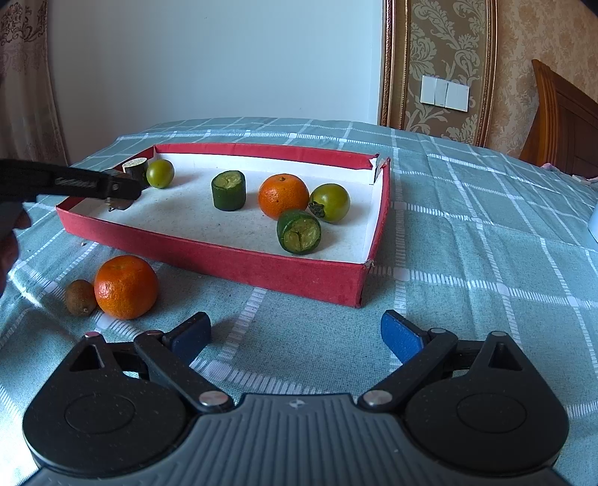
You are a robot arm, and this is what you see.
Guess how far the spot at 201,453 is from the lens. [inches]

1.5 inches

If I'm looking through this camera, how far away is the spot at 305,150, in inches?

11.9 inches

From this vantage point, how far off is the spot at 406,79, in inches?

25.6 inches

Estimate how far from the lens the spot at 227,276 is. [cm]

18.1 centimetres

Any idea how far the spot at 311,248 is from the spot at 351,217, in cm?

6.2 centimetres

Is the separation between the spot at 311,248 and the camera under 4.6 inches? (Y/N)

N

